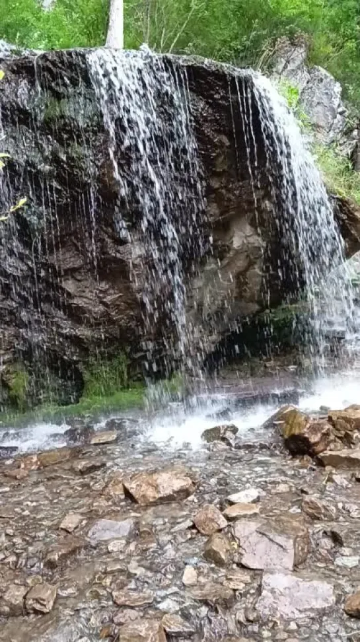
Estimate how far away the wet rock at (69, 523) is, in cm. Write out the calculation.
Edge pixels: (78, 514), (66, 532)
Real size ≈ 15.4 cm
Size in the image = √((78 − 66)² + (532 − 514)²) = 22 px
Focal length ≈ 480 px
Depth = focal length × real size ÷ size in the image = 480 × 15.4 ÷ 22 = 336.0 cm
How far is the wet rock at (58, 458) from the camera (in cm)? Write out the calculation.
Edge pixels: (38, 460), (75, 450)
Real size ≈ 37.8 cm
Size in the image = √((75 − 38)² + (460 − 450)²) = 38 px
Depth = focal length × real size ÷ size in the image = 480 × 37.8 ÷ 38 = 477.5 cm
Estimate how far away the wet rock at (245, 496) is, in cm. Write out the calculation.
Edge pixels: (228, 501), (259, 492)
Real size ≈ 23.3 cm
Size in the image = √((259 − 228)² + (501 − 492)²) = 32 px
Depth = focal length × real size ÷ size in the image = 480 × 23.3 ÷ 32 = 349.5 cm
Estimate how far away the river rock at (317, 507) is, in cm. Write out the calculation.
Edge pixels: (301, 503), (336, 515)
Real size ≈ 25.3 cm
Size in the image = √((336 − 301)² + (515 − 503)²) = 37 px
Depth = focal length × real size ÷ size in the image = 480 × 25.3 ÷ 37 = 328.2 cm
